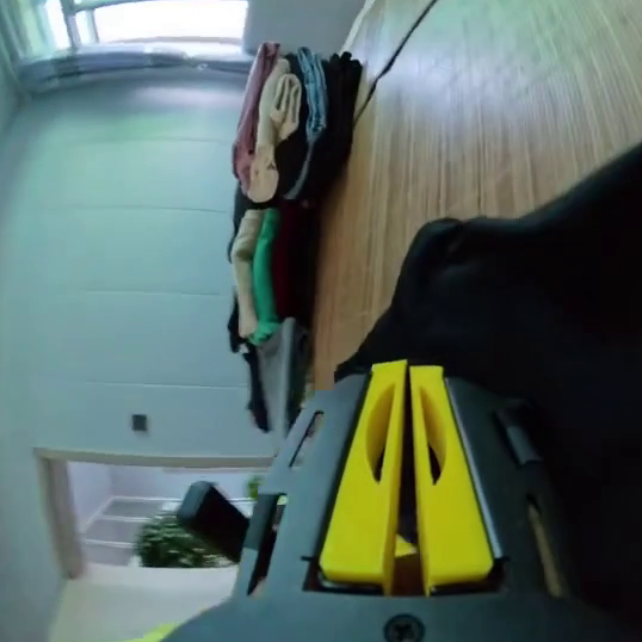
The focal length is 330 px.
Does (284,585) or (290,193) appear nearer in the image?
(284,585)

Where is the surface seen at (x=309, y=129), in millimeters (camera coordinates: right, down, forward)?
(-49, -461, 763)

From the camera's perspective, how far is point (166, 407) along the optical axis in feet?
6.64

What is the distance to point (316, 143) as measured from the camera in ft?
2.54

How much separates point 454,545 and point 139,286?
2.40 meters

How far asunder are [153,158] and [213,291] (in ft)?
3.66

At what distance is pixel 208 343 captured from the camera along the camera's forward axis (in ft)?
7.01

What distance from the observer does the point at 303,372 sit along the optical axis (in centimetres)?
88.1

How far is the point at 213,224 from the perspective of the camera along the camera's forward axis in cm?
224.4

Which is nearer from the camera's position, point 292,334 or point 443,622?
point 443,622

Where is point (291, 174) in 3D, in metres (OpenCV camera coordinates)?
(-0.093, -0.394, 0.891)

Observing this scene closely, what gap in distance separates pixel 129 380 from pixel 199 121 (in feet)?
6.05

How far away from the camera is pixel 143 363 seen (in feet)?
6.68

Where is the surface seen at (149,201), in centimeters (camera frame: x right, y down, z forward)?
(-120.5, -83.7, 217.6)

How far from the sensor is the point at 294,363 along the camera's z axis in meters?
0.88

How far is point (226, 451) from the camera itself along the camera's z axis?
2.07m

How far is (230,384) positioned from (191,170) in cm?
150.3

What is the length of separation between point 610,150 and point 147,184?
2632 millimetres

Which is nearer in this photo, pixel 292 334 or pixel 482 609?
pixel 482 609

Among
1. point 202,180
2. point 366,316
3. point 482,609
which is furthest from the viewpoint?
point 202,180

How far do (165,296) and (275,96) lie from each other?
65.64 inches

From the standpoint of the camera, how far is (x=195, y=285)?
2.17 metres

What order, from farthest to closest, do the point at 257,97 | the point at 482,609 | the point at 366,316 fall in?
the point at 257,97, the point at 366,316, the point at 482,609
